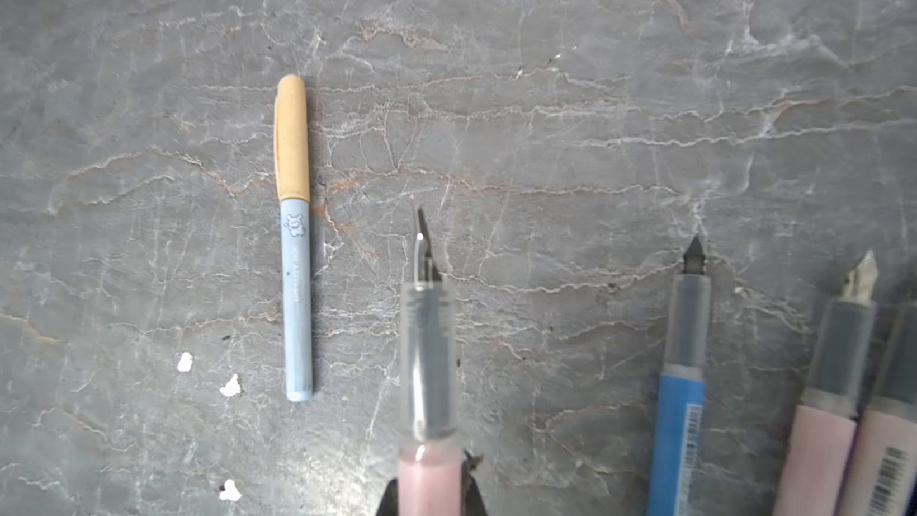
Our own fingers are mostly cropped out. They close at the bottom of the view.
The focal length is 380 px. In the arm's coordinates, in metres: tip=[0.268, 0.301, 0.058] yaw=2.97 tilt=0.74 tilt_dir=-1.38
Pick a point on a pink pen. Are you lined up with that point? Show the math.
Pink pen: at (824, 426)
Spot straight below the gripper: (464, 462)
Gap right in the picture ≈ 0.103 m
Gap up in the picture ≈ 0.015 m
Picture right, in the arm's axes = (cos(yaw), sin(yaw)) = (cos(2.97), sin(2.97)) = (-0.985, 0.171)
Picture up, in the arm's axes = (-sin(yaw), cos(yaw)) = (-0.171, -0.985)
Move = gap right × picture right + gap up × picture up = 0.103 × (-0.985, 0.171) + 0.015 × (-0.171, -0.985) = (-0.104, 0.003) m
Goal = tip + move = (0.268, 0.301) + (-0.104, 0.003) = (0.164, 0.304) m
Distance to move = √((-0.104)² + 0.003²) = 0.104 m
Lined up (within 0.02 m)? 0.104 ≥ 0.02, so no
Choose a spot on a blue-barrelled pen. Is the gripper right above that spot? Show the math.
Blue-barrelled pen: at (675, 451)
Spot straight below the gripper: (464, 462)
Gap right in the picture ≈ 0.066 m
Gap up in the picture ≈ 0.007 m
Picture right, in the arm's axes = (cos(yaw), sin(yaw)) = (cos(2.97), sin(2.97)) = (-0.985, 0.171)
Picture up, in the arm's axes = (-sin(yaw), cos(yaw)) = (-0.171, -0.985)
Move = gap right × picture right + gap up × picture up = 0.066 × (-0.985, 0.171) + 0.007 × (-0.171, -0.985) = (-0.066, 0.004) m
Goal = tip + move = (0.268, 0.301) + (-0.066, 0.004) = (0.202, 0.305) m
Distance to move = √((-0.066)² + 0.004²) = 0.066 m
Lined up (within 0.02 m)? 0.066 ≥ 0.02, so no
